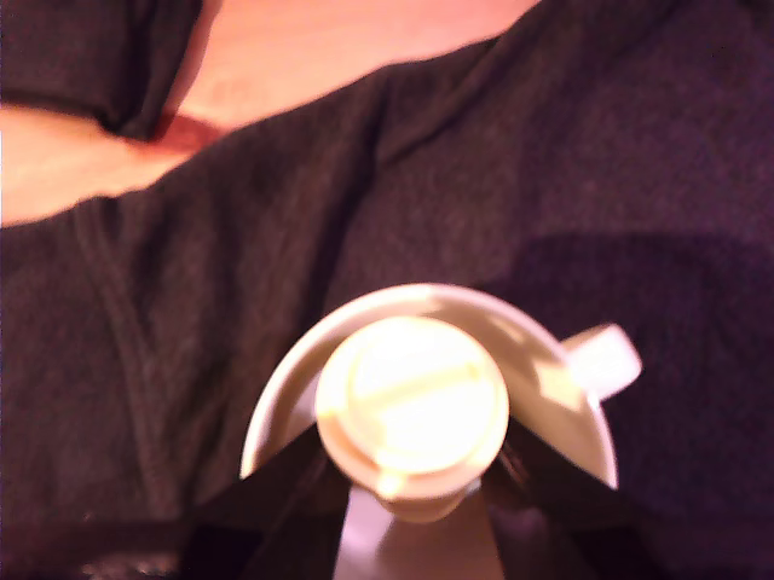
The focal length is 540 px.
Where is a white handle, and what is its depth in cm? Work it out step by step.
Location: (605, 357)
Edge pixels: (586, 330), (621, 390)
Apparent size = sqrt((621 - 586)^2 + (390 - 330)^2) = 69 px
Physical size: about 1.7 cm
Distance = focal length * physical size / apparent size = 540 * 1.7 / 69 = 13.3 cm
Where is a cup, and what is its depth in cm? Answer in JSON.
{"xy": [276, 411], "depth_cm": 12.1}
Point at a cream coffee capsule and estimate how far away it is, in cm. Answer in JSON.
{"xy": [411, 399], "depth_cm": 9.5}
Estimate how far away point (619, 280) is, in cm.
21.8
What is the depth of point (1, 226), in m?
0.18
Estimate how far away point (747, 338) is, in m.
0.22
